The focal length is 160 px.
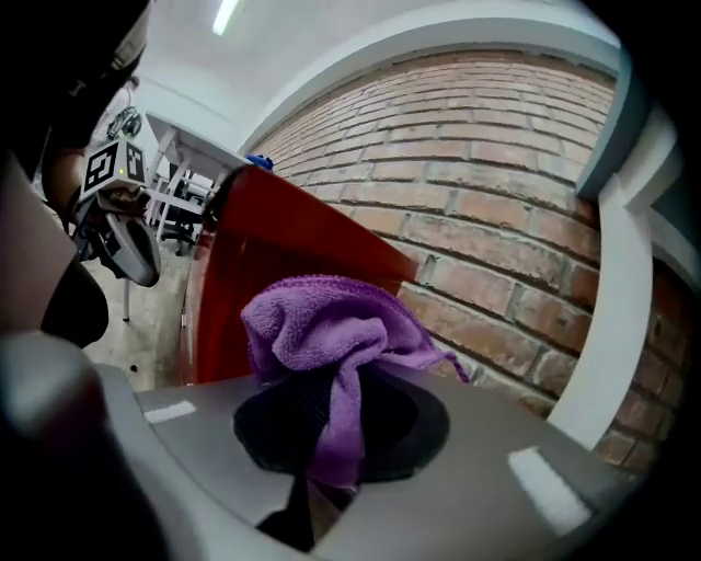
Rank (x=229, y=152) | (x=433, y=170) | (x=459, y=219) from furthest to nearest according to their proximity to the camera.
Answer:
(x=229, y=152) → (x=433, y=170) → (x=459, y=219)

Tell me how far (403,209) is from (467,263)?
0.451 ft

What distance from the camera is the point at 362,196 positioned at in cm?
32.6

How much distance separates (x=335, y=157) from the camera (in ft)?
1.372

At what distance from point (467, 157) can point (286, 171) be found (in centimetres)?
66.9

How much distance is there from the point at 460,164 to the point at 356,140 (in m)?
0.306

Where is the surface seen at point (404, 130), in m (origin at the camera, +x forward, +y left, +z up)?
(0.294, -0.133, 0.343)

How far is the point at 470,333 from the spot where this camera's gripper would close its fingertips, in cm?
17.6

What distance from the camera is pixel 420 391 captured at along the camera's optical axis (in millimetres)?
60

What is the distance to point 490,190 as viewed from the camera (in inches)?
7.17

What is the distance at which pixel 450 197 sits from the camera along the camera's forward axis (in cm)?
21.8

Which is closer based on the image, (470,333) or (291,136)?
(470,333)

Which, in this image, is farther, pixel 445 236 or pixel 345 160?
pixel 345 160

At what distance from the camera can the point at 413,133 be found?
27.9 cm

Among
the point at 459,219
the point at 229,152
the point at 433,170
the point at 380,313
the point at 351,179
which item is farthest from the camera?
the point at 229,152

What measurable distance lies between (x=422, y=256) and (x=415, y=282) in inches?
1.54

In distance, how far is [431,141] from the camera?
251mm

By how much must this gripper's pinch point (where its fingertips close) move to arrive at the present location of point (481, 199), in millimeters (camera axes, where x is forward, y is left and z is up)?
(83, -205, 169)

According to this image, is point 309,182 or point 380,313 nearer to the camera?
point 380,313

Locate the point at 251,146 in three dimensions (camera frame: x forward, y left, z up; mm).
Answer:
(1442, 1112, 1540)

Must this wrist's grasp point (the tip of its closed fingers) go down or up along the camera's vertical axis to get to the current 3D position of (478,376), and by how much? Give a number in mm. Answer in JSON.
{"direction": "down", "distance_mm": 68}

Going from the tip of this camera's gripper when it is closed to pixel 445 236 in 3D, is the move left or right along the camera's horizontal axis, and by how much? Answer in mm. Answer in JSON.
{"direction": "right", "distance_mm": 150}

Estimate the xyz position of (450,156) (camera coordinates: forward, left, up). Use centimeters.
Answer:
(22.5, -18.5, 22.0)

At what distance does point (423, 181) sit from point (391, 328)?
0.272 metres

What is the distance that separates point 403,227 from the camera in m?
0.258

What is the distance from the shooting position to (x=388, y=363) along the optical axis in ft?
0.309

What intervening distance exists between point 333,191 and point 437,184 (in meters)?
0.249
